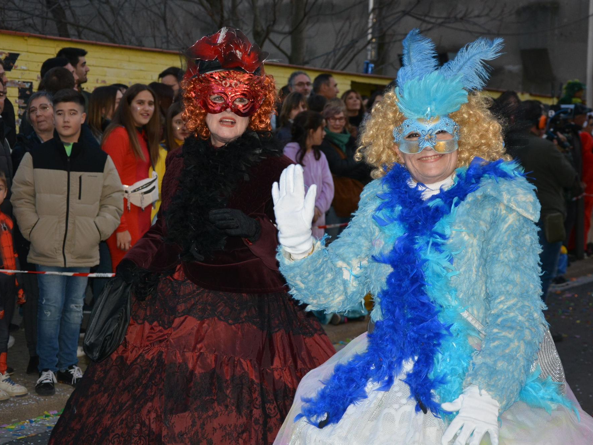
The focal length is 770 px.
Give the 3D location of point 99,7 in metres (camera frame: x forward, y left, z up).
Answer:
(14.89, 3.82, 4.16)

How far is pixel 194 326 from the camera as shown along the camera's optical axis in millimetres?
3409

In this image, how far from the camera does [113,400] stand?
338cm

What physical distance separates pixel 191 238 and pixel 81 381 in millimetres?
830

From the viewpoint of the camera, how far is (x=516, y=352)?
91.8 inches

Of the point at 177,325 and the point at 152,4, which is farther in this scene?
the point at 152,4

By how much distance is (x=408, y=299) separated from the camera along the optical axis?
8.45 feet

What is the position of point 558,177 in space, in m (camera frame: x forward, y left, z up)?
(6.90, -2.34, 0.40)

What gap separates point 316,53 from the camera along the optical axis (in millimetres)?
19035

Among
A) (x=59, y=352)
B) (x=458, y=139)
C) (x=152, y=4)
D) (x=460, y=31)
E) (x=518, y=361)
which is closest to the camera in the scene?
(x=518, y=361)

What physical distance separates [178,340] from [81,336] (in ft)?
10.5

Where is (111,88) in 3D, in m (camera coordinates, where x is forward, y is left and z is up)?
(6.83, 1.64, 1.19)

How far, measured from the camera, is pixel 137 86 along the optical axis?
20.0 feet

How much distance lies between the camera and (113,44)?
9.68m

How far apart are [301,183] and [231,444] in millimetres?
1263

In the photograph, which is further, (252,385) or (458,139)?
(252,385)

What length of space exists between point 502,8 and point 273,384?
60.6 feet

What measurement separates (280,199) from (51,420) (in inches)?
119

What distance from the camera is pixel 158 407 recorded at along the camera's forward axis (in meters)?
3.30

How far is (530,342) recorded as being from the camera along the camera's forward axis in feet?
7.77

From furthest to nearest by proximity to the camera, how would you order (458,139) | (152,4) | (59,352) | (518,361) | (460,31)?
(460,31) → (152,4) → (59,352) → (458,139) → (518,361)

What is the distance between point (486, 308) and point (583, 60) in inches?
786

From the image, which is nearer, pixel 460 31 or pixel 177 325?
pixel 177 325
